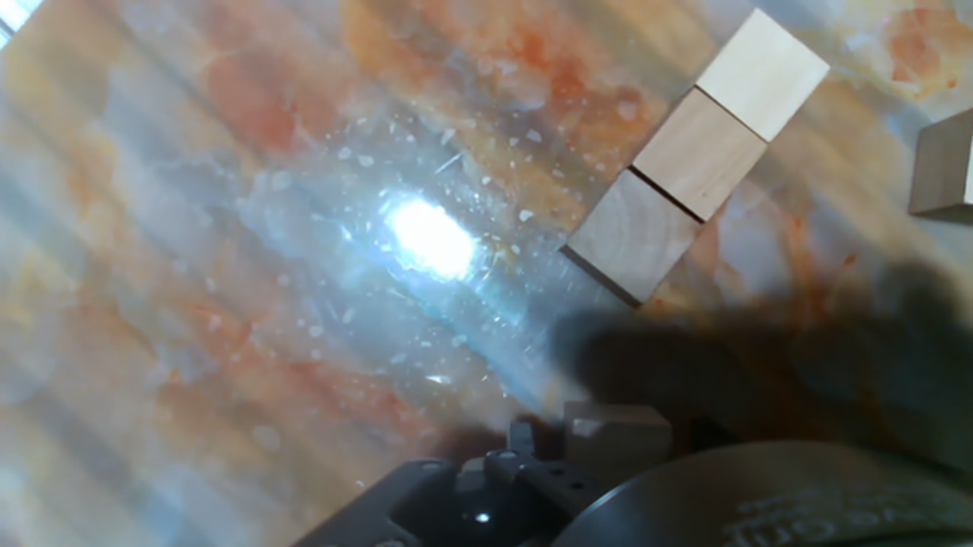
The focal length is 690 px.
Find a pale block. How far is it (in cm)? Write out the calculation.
Location: (630, 242)
Edge pixels: (599, 280), (664, 197)
Apparent size = √((664 − 599)² + (280 − 197)²) = 105 px
True size ≈ 3.1 cm
Depth = focal length × true size ÷ apparent size = 690 × 3.1 ÷ 105 = 20.4 cm
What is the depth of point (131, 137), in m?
0.238
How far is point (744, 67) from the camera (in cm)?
20.8
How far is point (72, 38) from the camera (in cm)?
23.9
